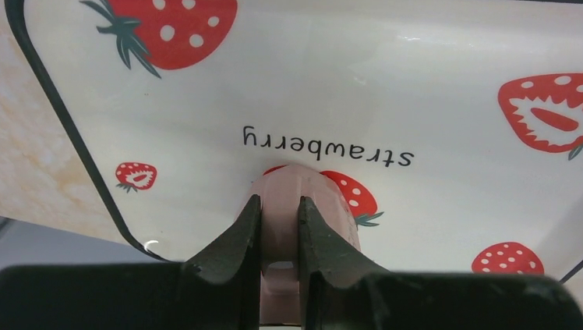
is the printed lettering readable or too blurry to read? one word readable
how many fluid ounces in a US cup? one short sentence There are 8 US fluid ounces in a US cup.
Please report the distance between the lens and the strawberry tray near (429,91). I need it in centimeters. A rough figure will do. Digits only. 18
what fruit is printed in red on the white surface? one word strawberry
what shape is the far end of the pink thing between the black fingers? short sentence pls Its far end is rounded.
